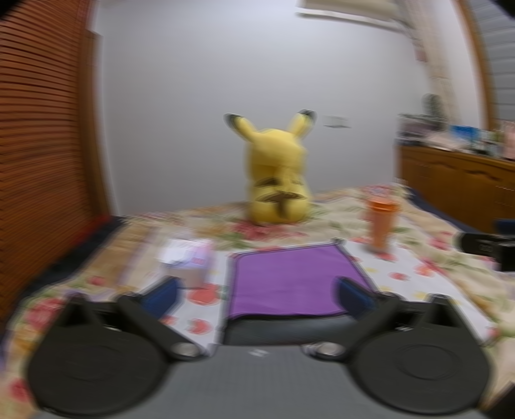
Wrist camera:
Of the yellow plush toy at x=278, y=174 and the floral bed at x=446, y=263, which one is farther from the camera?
The yellow plush toy.

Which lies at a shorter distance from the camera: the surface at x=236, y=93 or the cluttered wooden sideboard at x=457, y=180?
The cluttered wooden sideboard at x=457, y=180.

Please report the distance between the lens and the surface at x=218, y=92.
1.61 m.

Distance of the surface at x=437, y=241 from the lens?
0.61 m.

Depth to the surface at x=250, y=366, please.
0.05 m.

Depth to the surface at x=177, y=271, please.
0.48 m.

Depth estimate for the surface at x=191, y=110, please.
1.64 m.

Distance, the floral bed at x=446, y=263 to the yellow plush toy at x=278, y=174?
0.62 m.

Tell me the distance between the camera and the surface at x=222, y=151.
1.76 m.

